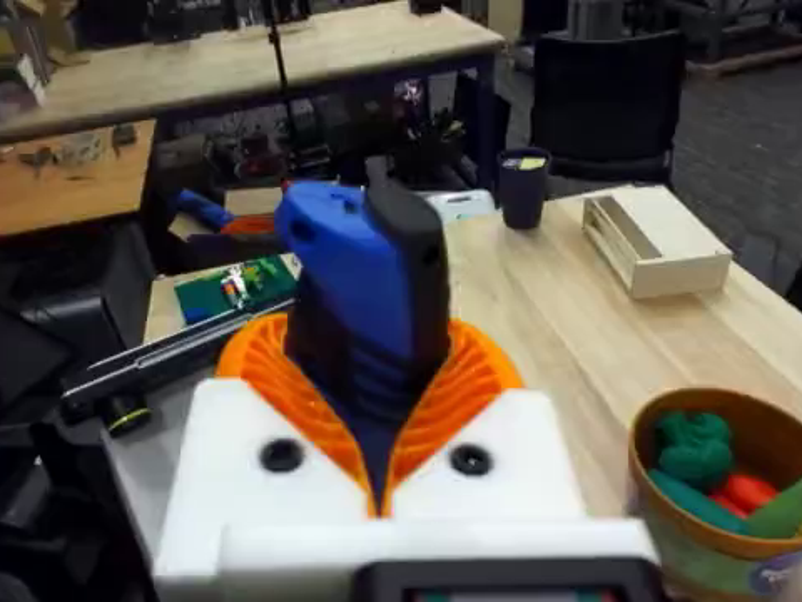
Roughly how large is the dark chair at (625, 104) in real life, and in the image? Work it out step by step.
Actual span ≈ 45.4 cm
Edges: (533, 99), (678, 108)
Span in the image = √((678 − 533)² + (108 − 99)²) = 145 px
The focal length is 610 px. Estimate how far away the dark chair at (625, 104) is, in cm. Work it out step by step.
Depth = focal length × actual span ÷ span in the image = 610 × 45.4 ÷ 145 = 191.0 cm
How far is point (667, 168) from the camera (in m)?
2.06
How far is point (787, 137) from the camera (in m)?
3.14
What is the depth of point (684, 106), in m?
3.65
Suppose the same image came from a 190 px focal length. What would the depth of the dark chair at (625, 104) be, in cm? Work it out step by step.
Depth = focal length × actual span ÷ span in the image = 190 × 45.4 ÷ 145 = 59.5 cm
